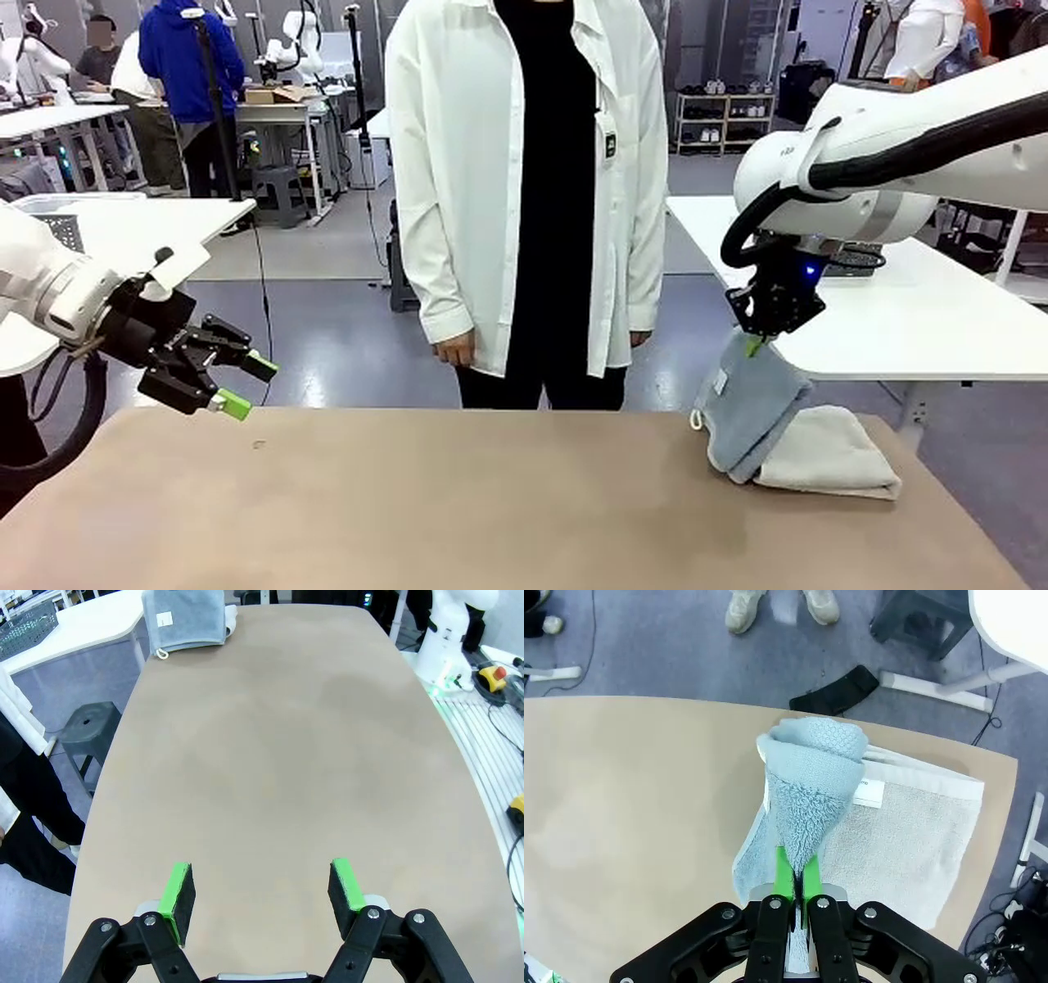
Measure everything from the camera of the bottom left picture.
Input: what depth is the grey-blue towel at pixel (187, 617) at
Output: about 56.9 cm
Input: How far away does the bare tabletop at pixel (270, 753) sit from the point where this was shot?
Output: about 43.3 cm
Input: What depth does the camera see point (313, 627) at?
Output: about 66.8 cm
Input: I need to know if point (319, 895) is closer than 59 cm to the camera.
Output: yes
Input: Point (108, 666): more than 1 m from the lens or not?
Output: yes
